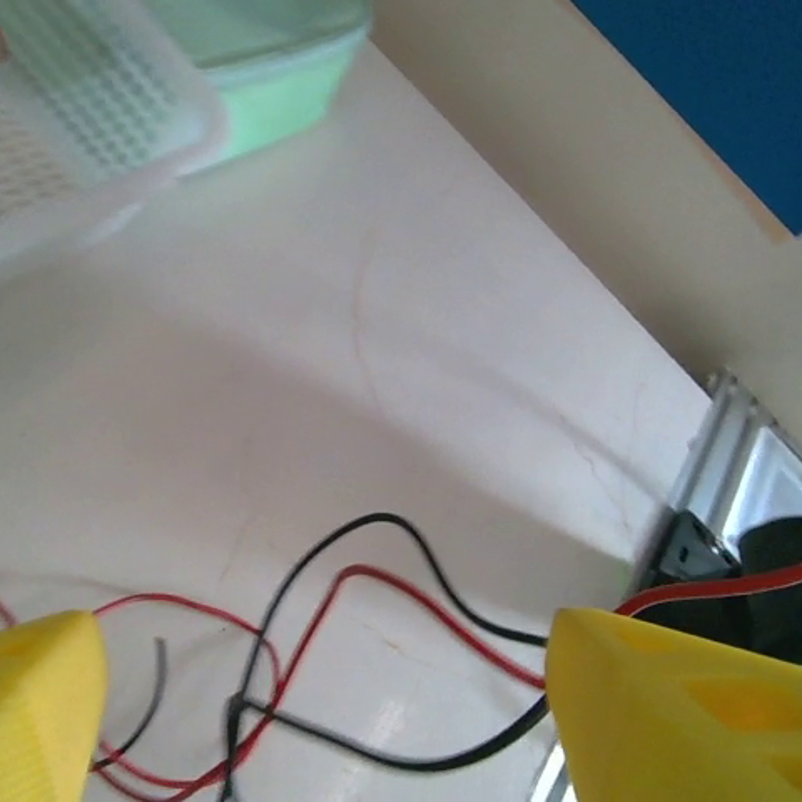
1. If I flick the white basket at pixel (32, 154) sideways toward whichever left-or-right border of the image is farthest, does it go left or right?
Right
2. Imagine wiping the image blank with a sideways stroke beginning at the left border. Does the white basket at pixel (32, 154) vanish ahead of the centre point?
Yes
